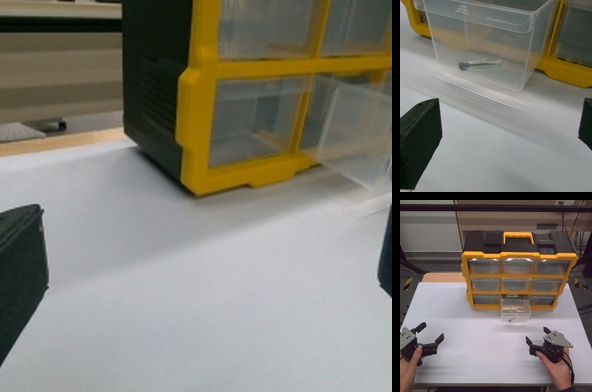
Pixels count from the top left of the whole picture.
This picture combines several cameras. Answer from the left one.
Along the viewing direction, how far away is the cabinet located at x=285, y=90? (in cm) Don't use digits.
Thirty-two centimetres.
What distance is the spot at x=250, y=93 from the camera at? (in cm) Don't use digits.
Thirty centimetres.
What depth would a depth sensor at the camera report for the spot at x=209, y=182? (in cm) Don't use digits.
Thirty-two centimetres.
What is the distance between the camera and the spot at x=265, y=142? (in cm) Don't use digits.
Thirty-six centimetres.
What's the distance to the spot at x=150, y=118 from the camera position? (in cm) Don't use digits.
Thirty-four centimetres.
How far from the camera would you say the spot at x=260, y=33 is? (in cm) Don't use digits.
Thirty centimetres.
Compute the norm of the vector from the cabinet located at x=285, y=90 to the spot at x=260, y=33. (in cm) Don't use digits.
Five centimetres.
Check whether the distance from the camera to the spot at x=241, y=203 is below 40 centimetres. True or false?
True.
